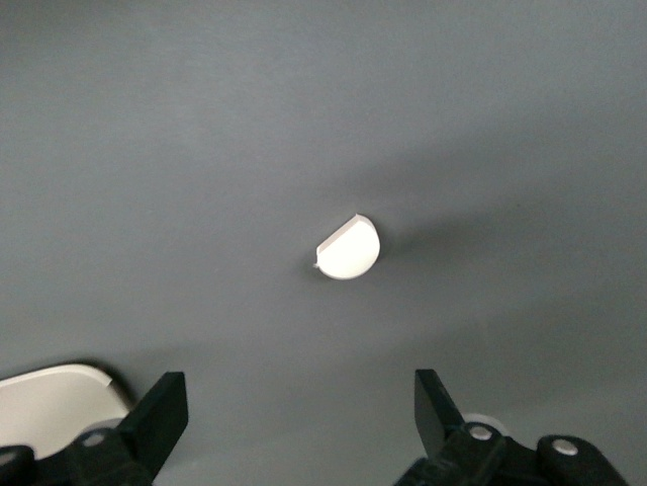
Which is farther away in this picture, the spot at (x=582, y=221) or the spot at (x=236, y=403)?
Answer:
Farther: the spot at (x=236, y=403)
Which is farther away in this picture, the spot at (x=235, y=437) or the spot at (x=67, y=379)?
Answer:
Farther: the spot at (x=235, y=437)
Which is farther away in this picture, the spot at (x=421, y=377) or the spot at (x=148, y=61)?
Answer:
Farther: the spot at (x=148, y=61)
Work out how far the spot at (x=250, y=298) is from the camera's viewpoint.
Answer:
The depth is 415 millimetres.
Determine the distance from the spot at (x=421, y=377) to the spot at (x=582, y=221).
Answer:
Straight line: 342 millimetres.
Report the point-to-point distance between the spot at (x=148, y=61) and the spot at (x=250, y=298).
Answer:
242 millimetres or so.
